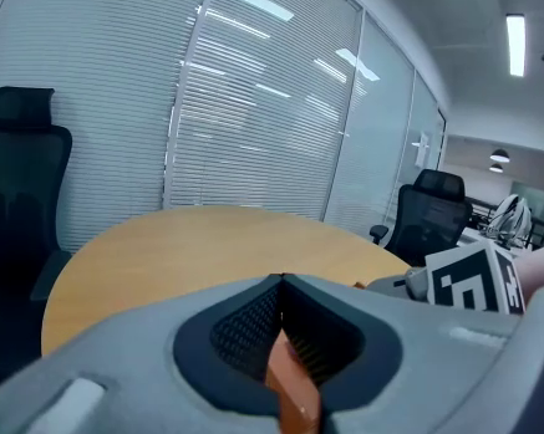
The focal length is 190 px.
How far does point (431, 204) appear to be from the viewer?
1076mm

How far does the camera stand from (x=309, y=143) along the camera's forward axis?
3.853 feet

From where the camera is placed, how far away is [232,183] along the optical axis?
103.0 centimetres

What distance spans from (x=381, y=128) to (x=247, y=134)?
1373 mm

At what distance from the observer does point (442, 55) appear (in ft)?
5.680

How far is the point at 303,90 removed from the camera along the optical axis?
3.258ft

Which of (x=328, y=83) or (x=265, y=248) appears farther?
(x=328, y=83)

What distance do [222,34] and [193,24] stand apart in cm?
15.4

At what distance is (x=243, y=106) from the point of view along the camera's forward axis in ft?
2.892

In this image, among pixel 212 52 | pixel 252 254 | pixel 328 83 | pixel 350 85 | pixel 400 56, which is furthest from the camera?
pixel 400 56

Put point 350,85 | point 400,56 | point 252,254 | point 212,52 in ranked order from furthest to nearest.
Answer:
point 400,56
point 350,85
point 212,52
point 252,254

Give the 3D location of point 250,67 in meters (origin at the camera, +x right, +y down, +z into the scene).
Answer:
(-0.127, -0.785, 0.804)

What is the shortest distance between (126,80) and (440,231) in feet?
6.624

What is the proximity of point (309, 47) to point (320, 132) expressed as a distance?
0.580 metres

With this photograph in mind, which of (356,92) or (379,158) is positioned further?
(379,158)

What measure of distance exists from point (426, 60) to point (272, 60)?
8.671 feet

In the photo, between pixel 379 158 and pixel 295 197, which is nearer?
pixel 295 197

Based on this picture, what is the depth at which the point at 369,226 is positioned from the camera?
6.494 ft

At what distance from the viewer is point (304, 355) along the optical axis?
94 millimetres

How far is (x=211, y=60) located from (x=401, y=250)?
67.68 inches

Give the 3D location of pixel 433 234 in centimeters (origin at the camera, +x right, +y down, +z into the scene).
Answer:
(112.3, 16.7, 107.0)

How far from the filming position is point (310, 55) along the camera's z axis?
0.910 m

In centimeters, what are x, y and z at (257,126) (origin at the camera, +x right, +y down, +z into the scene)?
(-8.9, -50.2, 96.2)
